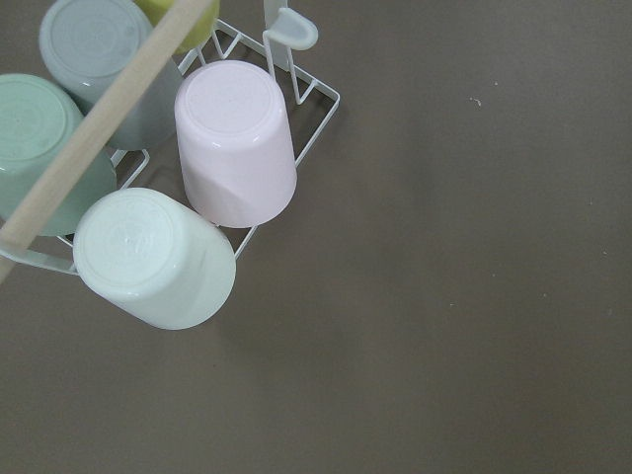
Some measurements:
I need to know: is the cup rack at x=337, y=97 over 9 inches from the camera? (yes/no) yes
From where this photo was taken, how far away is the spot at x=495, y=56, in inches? Around 16.9 inches.
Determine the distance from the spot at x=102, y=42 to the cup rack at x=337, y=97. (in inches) Looks like 8.4 inches.
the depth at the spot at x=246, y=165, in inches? Around 9.7 inches.
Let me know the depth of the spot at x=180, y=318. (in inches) Around 10.7 inches.
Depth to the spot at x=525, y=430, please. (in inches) It's about 15.0 inches away.
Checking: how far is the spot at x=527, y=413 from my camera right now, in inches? Its depth is about 15.1 inches.
